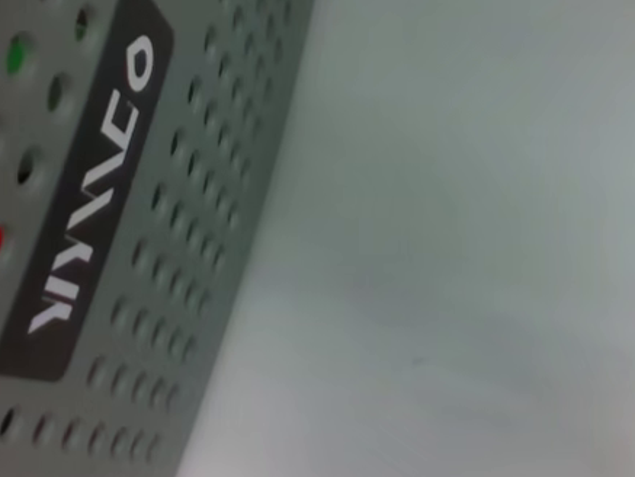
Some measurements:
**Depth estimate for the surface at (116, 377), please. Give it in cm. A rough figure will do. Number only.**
15

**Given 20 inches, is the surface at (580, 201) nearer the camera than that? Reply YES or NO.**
YES

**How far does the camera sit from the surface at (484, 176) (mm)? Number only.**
223

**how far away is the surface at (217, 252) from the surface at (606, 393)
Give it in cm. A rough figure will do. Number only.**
9

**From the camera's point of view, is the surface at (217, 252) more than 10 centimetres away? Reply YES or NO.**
YES

